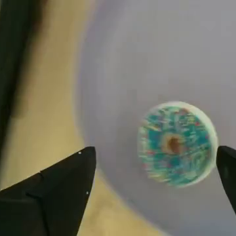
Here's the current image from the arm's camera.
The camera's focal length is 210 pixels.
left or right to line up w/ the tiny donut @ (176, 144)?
right
